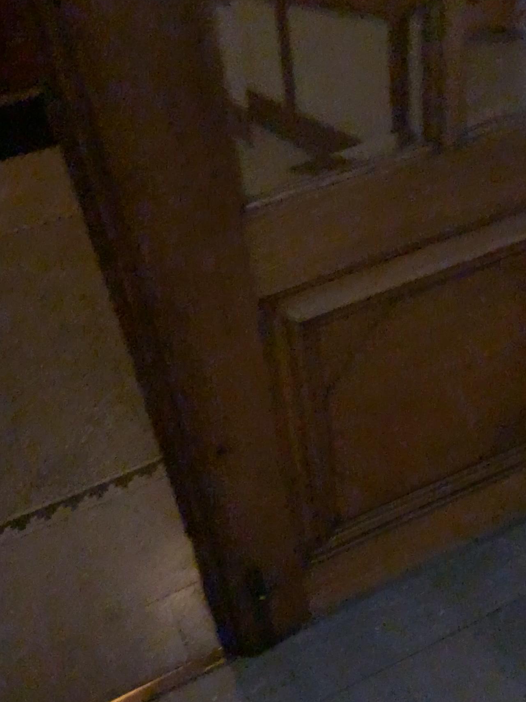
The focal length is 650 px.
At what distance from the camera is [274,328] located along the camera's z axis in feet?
3.54

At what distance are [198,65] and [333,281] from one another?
41 cm

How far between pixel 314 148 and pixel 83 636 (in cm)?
321

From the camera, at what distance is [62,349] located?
2.69 m

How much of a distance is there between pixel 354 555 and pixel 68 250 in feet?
8.48

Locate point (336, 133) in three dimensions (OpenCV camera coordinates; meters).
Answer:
(0.42, -1.25, 3.74)

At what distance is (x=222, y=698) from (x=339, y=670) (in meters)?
0.27

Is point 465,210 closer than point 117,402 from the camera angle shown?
Yes

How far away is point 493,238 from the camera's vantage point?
1.17 meters

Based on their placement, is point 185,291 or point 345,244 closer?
point 185,291

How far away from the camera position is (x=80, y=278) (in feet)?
10.6

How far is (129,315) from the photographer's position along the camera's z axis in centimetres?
96

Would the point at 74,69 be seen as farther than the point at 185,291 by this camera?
No

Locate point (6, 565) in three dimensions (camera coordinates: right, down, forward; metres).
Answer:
(-0.72, 0.60, 1.83)

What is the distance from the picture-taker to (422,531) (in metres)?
1.56

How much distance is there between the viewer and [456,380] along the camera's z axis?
4.39 feet

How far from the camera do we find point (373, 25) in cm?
311

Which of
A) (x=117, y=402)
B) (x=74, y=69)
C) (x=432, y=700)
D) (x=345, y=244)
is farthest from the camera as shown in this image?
(x=117, y=402)

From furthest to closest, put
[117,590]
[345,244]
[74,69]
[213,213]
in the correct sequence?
[117,590], [345,244], [213,213], [74,69]

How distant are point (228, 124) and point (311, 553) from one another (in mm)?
941

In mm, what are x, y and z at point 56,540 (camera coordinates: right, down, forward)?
(-594, 544, 1870)

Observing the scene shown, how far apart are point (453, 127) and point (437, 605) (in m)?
1.09

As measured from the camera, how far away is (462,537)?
1.65 m
